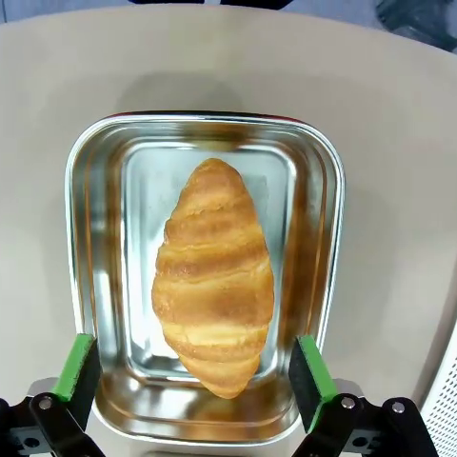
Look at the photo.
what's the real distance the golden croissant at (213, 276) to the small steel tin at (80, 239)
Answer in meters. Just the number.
0.069
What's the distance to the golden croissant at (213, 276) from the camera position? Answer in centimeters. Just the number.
16.7
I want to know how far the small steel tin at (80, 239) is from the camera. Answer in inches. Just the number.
6.6
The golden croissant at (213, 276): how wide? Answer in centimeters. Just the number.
6.2
